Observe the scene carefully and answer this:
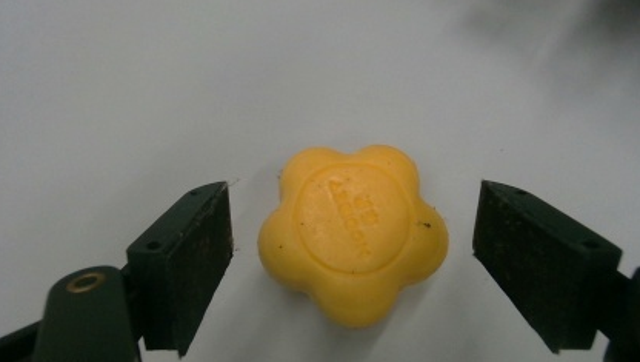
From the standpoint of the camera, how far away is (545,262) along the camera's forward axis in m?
0.071

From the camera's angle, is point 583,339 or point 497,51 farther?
point 497,51

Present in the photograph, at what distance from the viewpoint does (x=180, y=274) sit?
6.8 centimetres

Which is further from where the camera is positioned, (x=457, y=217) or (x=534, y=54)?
(x=534, y=54)

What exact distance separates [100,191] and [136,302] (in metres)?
0.110

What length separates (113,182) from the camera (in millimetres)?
153

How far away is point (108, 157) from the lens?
0.518 feet

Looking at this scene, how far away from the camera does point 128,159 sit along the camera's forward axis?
0.517 feet

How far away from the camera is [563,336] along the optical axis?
67 millimetres

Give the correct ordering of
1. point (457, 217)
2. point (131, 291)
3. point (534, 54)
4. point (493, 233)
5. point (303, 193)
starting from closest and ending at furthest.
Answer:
1. point (131, 291)
2. point (493, 233)
3. point (303, 193)
4. point (457, 217)
5. point (534, 54)

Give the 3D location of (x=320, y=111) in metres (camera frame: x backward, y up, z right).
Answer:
(-0.167, 0.035, 0.000)

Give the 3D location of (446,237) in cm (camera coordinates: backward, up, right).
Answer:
(-11.2, -1.9, 4.3)

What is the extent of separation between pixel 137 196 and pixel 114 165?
0.070 feet

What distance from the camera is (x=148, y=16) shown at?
19.4cm

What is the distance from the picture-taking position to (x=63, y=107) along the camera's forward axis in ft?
0.557

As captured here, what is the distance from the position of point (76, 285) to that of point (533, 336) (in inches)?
5.86

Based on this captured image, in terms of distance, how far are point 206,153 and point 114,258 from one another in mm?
59

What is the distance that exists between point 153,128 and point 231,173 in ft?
0.158

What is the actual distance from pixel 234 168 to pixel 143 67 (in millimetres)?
82

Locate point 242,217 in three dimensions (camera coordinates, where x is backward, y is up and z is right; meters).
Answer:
(-0.146, -0.016, -0.034)

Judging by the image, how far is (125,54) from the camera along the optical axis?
0.599 ft

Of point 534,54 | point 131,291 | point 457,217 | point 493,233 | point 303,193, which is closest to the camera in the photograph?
point 131,291

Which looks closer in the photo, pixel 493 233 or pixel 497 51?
pixel 493 233
